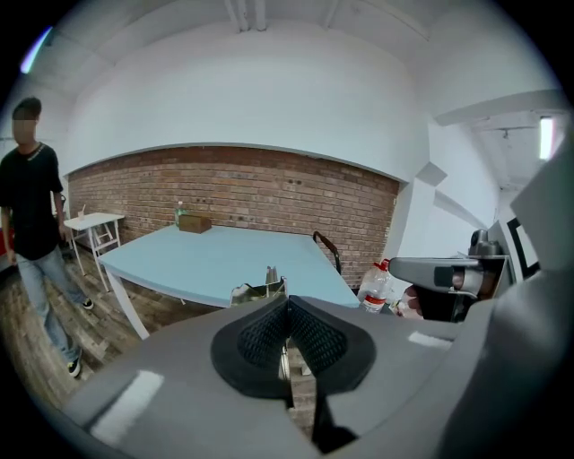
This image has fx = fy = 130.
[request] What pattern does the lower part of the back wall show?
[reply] Brickwork
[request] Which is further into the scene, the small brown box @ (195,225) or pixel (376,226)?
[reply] Pixel (376,226).
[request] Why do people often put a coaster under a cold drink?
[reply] It keeps moisture from the glass from marking the table.
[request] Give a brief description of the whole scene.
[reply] A wide fisheye view shows a room with a light blue table in the middle, holding a brown box and a few other items. A person in a black T-shirt and jeans stands on the left, near a small white table. Dark gripper fingers are in the foreground, and the back wall is white above and brick below.
